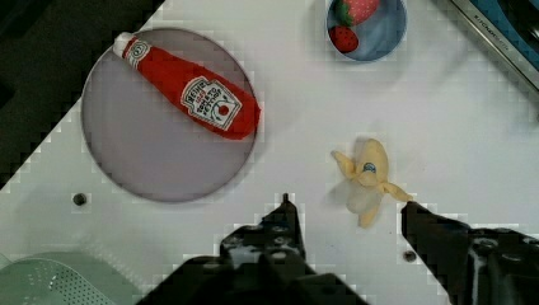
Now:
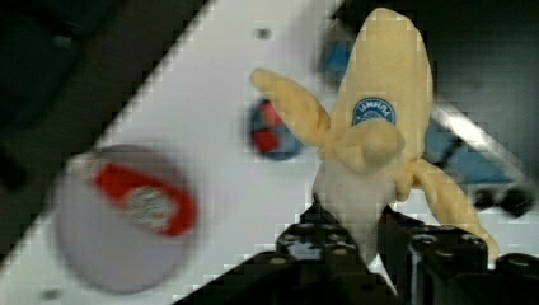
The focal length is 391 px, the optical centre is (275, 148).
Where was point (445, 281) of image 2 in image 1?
on the gripper
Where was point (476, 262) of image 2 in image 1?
on the gripper
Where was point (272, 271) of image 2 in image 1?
on the gripper
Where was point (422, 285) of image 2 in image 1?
on the gripper
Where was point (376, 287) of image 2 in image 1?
on the gripper
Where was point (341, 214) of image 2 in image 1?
moved
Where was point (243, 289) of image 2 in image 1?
on the gripper
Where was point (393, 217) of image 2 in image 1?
on the gripper
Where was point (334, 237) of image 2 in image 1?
on the gripper
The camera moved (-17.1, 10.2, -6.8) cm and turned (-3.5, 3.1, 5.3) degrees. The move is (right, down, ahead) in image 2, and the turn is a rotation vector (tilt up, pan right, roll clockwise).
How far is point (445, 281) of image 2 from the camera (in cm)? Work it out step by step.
Match in image 1: it moves with the camera, so can't triangulate
Depth by eye ~ 10.6 cm
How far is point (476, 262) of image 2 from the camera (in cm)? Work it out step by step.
Match in image 1: it moves with the camera, so can't triangulate
Depth by eye ~ 10.9 cm
